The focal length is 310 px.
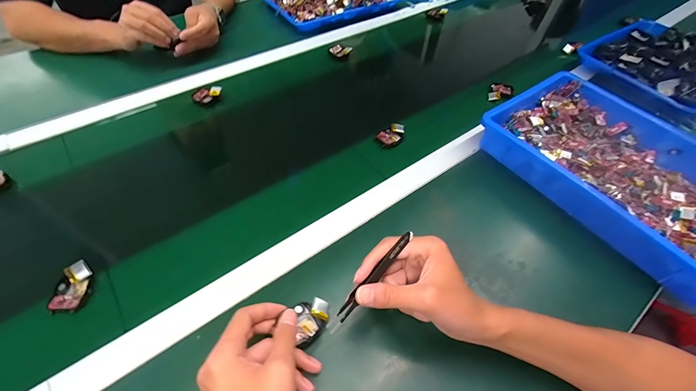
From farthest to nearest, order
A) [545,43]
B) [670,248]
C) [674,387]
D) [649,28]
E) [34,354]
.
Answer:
[545,43]
[649,28]
[34,354]
[670,248]
[674,387]

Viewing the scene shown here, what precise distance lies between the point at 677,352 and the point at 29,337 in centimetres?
76.9

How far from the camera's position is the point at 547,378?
325 mm

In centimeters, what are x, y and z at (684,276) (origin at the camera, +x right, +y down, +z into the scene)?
(39.3, 9.5, 36.8)

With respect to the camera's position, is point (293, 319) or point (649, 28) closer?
point (293, 319)

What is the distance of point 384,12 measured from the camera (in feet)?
2.80

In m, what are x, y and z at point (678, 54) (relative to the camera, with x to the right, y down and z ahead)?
(0.715, -0.306, 0.679)

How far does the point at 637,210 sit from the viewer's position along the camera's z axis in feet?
1.36

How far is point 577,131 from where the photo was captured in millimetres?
534

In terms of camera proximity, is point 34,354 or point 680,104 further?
point 680,104

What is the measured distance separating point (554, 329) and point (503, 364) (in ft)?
0.25

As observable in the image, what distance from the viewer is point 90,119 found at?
0.59 metres

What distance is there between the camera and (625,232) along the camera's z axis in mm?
397

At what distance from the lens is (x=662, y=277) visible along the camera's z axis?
389 mm

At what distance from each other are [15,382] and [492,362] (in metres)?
0.59

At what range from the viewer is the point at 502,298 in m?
0.38

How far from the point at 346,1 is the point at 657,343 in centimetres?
86.3

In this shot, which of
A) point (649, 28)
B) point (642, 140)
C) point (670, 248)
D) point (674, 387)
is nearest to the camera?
point (674, 387)

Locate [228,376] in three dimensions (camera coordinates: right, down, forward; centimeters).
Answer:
(-9.4, 14.2, 24.8)

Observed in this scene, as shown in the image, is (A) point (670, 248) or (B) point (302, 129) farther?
(B) point (302, 129)

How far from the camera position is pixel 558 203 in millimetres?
463

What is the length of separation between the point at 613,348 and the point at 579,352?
0.111 feet

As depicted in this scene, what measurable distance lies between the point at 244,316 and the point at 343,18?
0.75 meters
